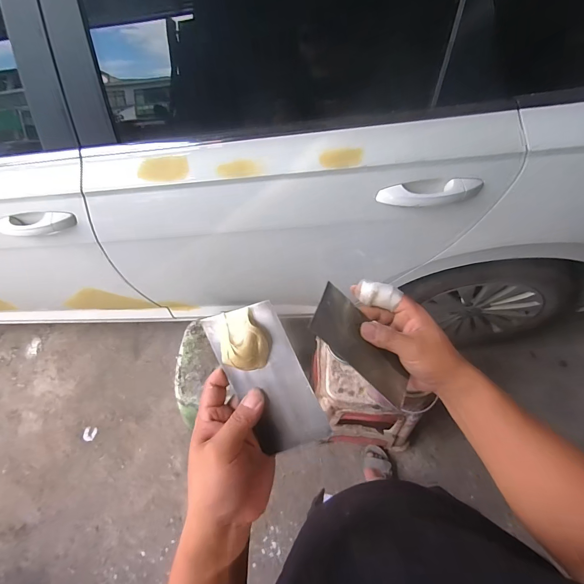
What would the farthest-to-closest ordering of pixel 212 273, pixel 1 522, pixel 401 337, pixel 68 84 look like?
pixel 1 522 > pixel 212 273 > pixel 68 84 > pixel 401 337

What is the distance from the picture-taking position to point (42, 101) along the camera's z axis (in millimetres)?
692

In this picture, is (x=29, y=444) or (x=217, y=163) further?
(x=29, y=444)

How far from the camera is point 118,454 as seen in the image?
4.783ft

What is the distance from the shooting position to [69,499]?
1.363 metres

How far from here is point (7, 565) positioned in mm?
1311

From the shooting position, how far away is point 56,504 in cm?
134.5

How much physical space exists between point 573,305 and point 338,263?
0.883 meters

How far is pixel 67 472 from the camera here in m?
1.424

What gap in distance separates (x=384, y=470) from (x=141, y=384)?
121.8cm

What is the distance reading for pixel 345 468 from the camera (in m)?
1.305

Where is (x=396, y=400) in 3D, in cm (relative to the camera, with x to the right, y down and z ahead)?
(10.8, 11.2, 33.4)

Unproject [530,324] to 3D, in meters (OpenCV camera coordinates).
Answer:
(1.000, 0.137, 1.358)

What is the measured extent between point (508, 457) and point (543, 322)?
1.301 metres

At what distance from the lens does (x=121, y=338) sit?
1.784 metres

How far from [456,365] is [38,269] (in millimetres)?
2357

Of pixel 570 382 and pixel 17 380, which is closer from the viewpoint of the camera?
pixel 570 382

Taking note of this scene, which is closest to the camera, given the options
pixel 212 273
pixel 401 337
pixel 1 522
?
pixel 401 337

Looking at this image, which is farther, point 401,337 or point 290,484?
point 290,484

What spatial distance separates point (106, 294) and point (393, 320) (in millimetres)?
1189

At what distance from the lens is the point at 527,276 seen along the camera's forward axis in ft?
3.543

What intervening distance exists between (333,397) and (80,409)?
52.92 inches

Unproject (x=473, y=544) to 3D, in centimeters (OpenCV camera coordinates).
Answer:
(14.7, 20.6, 26.3)
